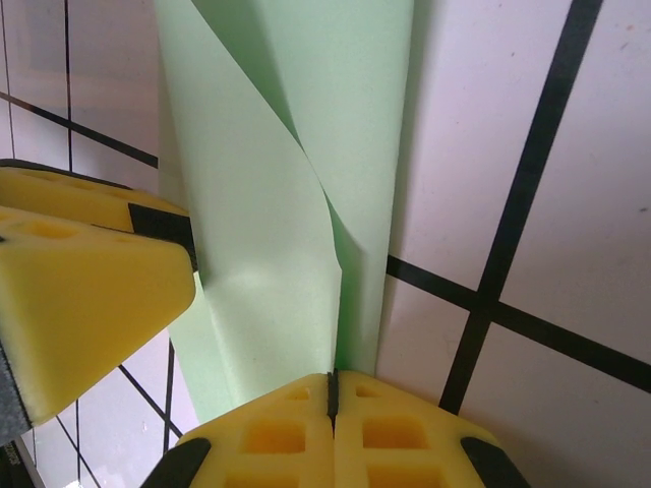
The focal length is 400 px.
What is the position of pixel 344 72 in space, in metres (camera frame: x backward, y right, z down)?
(-0.081, 0.004, -0.035)

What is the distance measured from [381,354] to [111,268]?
0.192 feet

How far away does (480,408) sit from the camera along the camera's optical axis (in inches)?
2.90

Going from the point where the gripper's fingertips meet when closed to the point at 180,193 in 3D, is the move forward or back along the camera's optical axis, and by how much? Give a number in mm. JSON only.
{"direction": "forward", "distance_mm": 38}

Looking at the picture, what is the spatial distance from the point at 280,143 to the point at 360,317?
44mm

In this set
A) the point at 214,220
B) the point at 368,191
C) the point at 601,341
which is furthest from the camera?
the point at 214,220

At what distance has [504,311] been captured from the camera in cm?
6.9

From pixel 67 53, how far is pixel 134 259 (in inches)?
5.82

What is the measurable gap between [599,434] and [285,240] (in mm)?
70

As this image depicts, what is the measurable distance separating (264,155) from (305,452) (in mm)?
66

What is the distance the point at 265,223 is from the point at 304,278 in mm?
17

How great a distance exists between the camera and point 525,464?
70mm

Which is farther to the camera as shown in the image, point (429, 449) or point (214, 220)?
point (214, 220)

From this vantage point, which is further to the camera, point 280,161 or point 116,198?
point 116,198

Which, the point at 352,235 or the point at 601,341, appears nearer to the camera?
the point at 601,341

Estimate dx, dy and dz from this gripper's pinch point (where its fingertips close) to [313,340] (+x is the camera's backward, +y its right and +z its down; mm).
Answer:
(-3, -5, -13)

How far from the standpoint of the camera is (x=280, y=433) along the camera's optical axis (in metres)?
0.072

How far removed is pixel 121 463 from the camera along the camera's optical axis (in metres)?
0.202

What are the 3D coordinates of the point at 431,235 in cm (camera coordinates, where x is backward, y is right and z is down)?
(-7.5, 2.0, -0.2)

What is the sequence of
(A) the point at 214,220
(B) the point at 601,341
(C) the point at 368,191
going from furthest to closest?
(A) the point at 214,220 → (C) the point at 368,191 → (B) the point at 601,341

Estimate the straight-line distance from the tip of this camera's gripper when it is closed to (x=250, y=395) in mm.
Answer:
34

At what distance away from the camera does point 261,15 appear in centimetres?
9.2

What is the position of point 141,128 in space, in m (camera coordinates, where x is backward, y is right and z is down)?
(-0.142, -0.065, -0.043)

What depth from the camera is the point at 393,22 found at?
0.073 metres

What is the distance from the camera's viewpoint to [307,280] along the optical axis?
0.094 meters

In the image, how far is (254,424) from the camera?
7.0 centimetres

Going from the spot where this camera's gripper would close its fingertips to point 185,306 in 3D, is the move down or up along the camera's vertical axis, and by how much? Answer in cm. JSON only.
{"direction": "up", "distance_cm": 2.0}
